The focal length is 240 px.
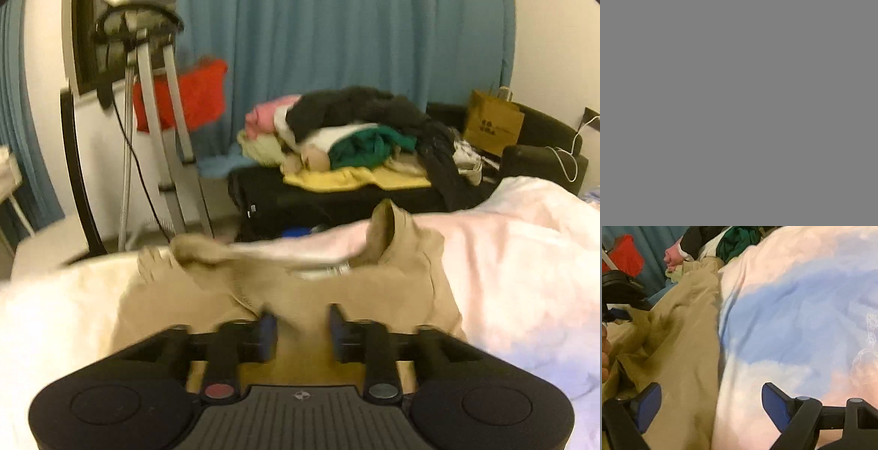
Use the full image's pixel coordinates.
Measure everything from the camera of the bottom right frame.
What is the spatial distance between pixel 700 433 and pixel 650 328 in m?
0.230

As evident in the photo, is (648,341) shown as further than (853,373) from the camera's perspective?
Yes

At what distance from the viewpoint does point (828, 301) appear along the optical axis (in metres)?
0.279

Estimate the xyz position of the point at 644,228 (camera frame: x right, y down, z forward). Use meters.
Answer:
(-0.560, -0.669, 1.265)

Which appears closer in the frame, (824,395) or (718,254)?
(824,395)

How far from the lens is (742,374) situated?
0.257 m

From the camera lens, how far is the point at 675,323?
0.373m

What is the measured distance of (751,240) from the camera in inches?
41.10

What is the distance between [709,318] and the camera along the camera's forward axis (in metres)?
0.339

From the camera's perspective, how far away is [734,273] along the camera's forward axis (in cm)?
45.8

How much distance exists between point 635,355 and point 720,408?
18.4 cm

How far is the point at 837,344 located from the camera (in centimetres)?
22.8

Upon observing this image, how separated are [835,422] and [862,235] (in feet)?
1.144

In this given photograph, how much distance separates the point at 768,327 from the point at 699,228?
2.849ft

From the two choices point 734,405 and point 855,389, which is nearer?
point 855,389

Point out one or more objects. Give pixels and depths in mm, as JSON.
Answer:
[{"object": "tan garment", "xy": [680, 336], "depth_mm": 338}, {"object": "duvet", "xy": [836, 284], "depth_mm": 292}]

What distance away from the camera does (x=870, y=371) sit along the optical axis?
18.7 cm

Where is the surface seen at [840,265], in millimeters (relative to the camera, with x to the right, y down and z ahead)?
(146, -101, 314)
